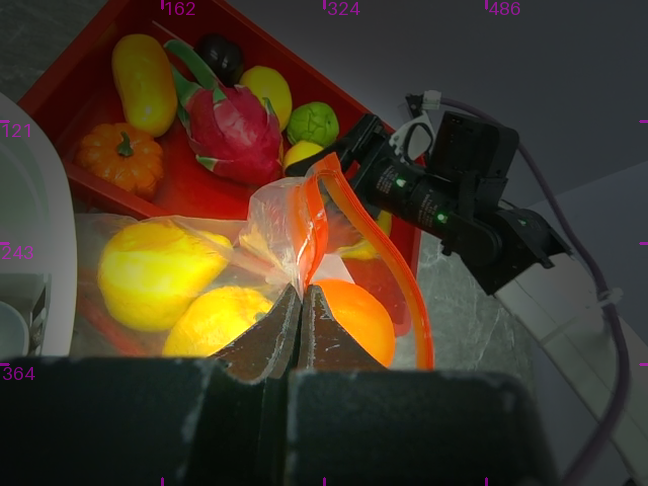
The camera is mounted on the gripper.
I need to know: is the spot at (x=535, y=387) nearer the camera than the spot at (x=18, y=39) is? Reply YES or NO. NO
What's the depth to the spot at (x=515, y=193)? 842 mm
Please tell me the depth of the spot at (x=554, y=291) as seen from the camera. 307 mm
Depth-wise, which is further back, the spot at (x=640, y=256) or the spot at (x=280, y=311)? the spot at (x=640, y=256)
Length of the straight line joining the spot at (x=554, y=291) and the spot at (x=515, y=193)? 601 mm
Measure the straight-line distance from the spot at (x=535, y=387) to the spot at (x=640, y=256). 293 mm
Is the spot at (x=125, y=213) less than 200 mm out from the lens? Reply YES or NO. NO
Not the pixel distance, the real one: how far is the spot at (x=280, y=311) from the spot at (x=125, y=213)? 287 mm
